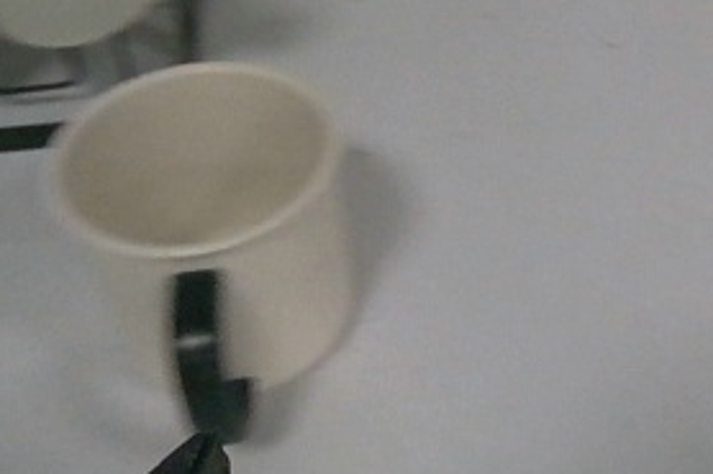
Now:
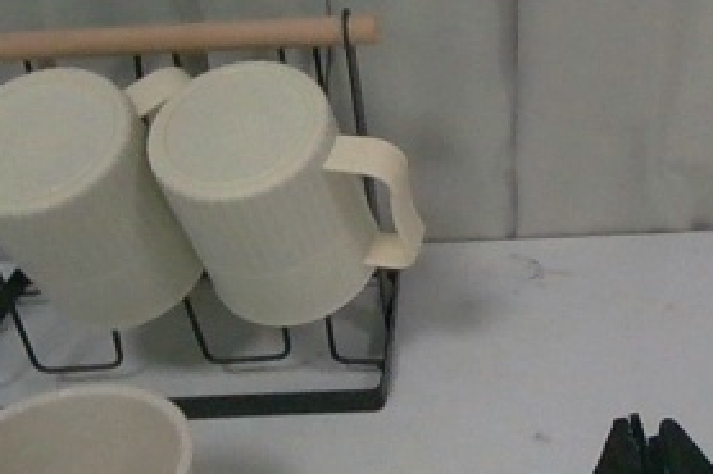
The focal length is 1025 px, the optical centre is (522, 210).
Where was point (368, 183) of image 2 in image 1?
out of view
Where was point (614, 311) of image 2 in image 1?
[432, 23]
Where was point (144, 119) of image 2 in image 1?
out of view
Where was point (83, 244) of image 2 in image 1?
out of view
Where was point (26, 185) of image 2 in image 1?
out of view
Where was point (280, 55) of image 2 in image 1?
out of view
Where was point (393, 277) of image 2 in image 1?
out of view
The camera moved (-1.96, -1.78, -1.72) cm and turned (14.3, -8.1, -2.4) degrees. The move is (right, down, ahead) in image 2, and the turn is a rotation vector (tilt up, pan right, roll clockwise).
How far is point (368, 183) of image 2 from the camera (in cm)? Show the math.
Same point in image 1: out of view, so can't triangulate
Depth ~ 48.5 cm
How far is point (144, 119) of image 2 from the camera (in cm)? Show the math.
Same point in image 1: out of view, so can't triangulate
Depth ~ 42.4 cm
